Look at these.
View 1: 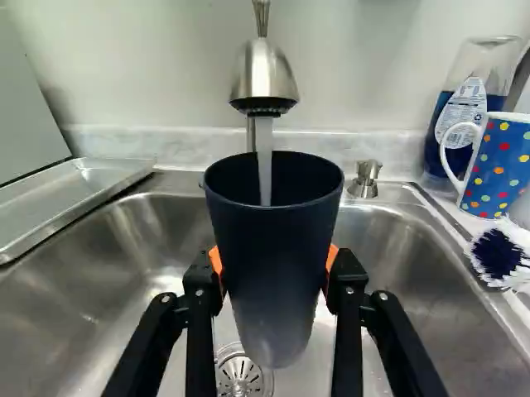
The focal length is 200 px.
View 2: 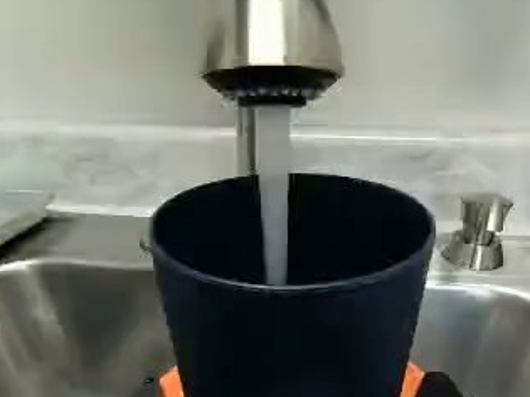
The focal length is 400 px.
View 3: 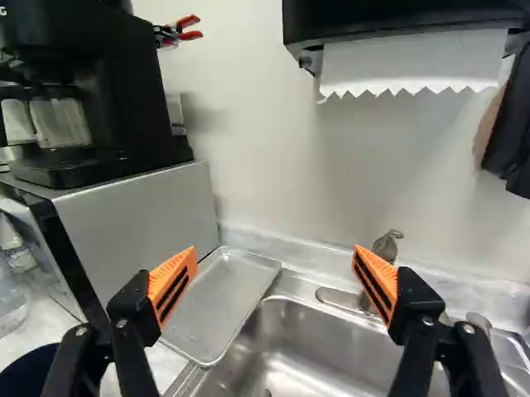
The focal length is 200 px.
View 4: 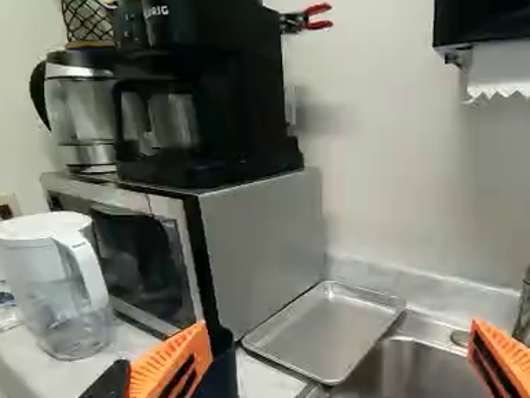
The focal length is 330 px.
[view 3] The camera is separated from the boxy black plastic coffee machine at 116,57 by 13.4 inches.
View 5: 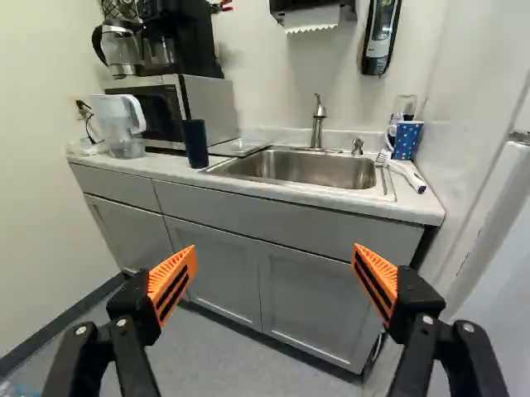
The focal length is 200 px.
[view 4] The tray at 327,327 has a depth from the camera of 25.2 inches.
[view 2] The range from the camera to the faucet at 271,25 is 5.6 inches.
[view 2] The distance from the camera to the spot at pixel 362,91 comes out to 17.3 inches.
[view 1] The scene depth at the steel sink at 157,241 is 16.0 inches.
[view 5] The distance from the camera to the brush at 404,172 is 24.3 inches.
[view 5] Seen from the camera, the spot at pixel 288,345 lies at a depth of 34.6 inches.
